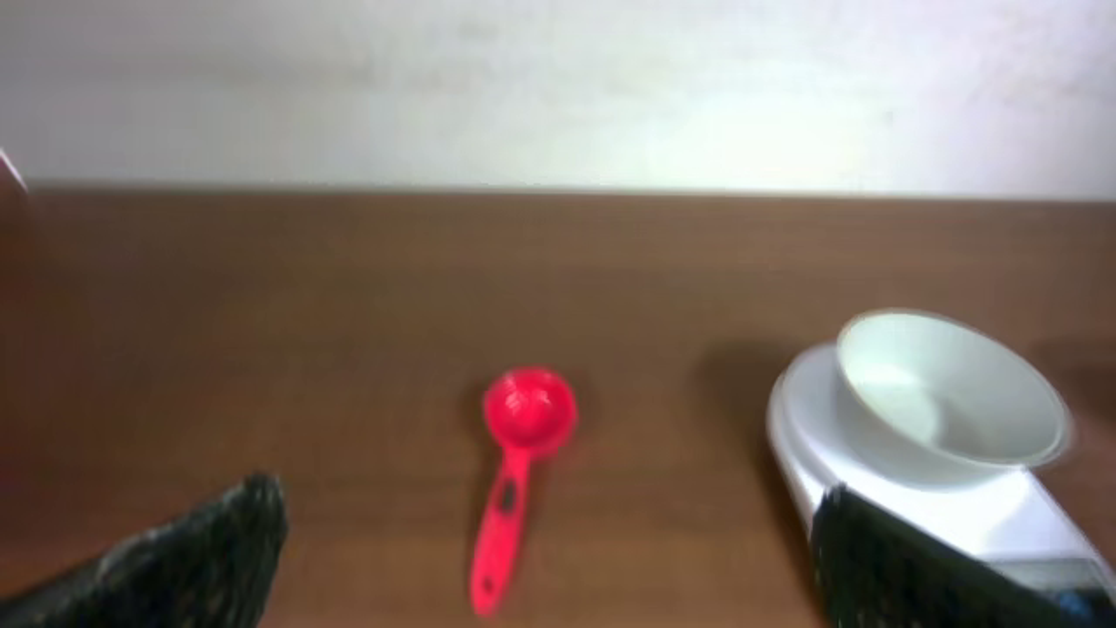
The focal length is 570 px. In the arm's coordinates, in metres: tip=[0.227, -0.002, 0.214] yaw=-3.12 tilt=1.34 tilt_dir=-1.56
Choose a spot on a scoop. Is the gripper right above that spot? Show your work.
Scoop: at (529, 398)
Where the gripper would land: below the image
Gap right in the image ≈ -0.014 m
Gap up in the image ≈ 0.213 m
Image right, in the arm's axes = (cos(yaw), sin(yaw)) = (cos(-3.12), sin(-3.12)) = (-1.000, -0.022)
Image up, in the arm's axes = (-sin(yaw), cos(yaw)) = (0.022, -1.000)
Move = gap right * image right + gap up * image up = -0.014 * (-1.000, -0.022) + 0.213 * (0.022, -1.000) = (0.019, -0.213) m
Goal = tip + move = (0.227, -0.002) + (0.019, -0.213) = (0.246, -0.215) m
Distance to move = sqrt(0.019^2 + (-0.213)^2) = 0.214 m
Lined up (within 0.02 m)? 0.214 >= 0.02, so no
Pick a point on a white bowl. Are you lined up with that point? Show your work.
White bowl: at (963, 421)
Where the gripper would land: below the image
Gap right in the image ≈ 0.260 m
Gap up in the image ≈ 0.179 m
Image right, in the arm's axes = (cos(yaw), sin(yaw)) = (cos(-3.12), sin(-3.12)) = (-1.000, -0.022)
Image up, in the arm's axes = (-sin(yaw), cos(yaw)) = (0.022, -1.000)
Move = gap right * image right + gap up * image up = 0.260 * (-1.000, -0.022) + 0.179 * (0.022, -1.000) = (-0.256, -0.185) m
Goal = tip + move = (0.227, -0.002) + (-0.256, -0.185) = (-0.029, -0.187) m
Distance to move = sqrt((-0.256)^2 + (-0.185)^2) = 0.316 m
Lined up (within 0.02 m)? 0.316 >= 0.02, so no
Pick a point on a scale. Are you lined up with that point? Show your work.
Scale: at (998, 517)
Where the gripper would land: below the image
Gap right in the image ≈ 0.255 m
Gap up in the image ≈ 0.122 m
Image right, in the arm's axes = (cos(yaw), sin(yaw)) = (cos(-3.12), sin(-3.12)) = (-1.000, -0.022)
Image up, in the arm's axes = (-sin(yaw), cos(yaw)) = (0.022, -1.000)
Move = gap right * image right + gap up * image up = 0.255 * (-1.000, -0.022) + 0.122 * (0.022, -1.000) = (-0.252, -0.128) m
Goal = tip + move = (0.227, -0.002) + (-0.252, -0.128) = (-0.025, -0.130) m
Distance to move = sqrt((-0.252)^2 + (-0.128)^2) = 0.283 m
Lined up (within 0.02 m)? 0.283 >= 0.02, so no
